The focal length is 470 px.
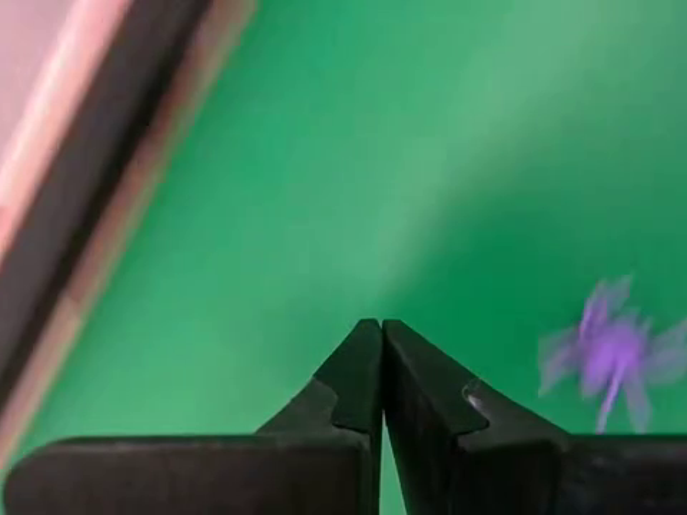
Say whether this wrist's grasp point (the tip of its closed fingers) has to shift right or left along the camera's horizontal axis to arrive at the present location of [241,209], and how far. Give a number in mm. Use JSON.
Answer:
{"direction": "left", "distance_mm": 40}

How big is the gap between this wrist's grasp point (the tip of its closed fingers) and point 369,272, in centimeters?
2.9

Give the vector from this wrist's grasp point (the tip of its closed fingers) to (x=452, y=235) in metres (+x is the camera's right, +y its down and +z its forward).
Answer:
(0.022, -0.026, 0.019)

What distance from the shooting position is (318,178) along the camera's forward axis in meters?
0.137

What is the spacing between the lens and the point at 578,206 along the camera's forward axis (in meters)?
0.121

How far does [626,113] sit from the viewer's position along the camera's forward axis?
0.117 meters

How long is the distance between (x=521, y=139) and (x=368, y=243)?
50 millimetres

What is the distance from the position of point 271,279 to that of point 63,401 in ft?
0.302

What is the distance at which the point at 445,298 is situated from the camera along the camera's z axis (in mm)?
129

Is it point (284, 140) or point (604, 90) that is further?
point (284, 140)

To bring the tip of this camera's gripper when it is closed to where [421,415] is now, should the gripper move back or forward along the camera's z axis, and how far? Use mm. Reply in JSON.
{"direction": "back", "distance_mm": 38}

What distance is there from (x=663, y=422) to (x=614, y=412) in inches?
0.45

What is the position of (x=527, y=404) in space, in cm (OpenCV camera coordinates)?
(5.0, 4.0, 12.5)

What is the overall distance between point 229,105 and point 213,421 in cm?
10.0

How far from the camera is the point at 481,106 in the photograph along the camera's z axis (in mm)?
125

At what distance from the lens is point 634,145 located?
117 mm

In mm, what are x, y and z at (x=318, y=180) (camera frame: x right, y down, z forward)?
(-7, -22, 137)

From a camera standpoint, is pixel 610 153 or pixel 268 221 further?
pixel 268 221

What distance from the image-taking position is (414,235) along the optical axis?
13.1 cm

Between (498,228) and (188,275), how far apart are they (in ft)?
0.313

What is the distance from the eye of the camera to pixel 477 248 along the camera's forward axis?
0.127m

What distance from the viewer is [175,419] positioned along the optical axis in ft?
0.497

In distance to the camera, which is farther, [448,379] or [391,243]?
[391,243]

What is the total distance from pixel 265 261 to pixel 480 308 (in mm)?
64

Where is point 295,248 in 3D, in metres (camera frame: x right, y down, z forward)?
(-0.014, -0.003, 0.139)
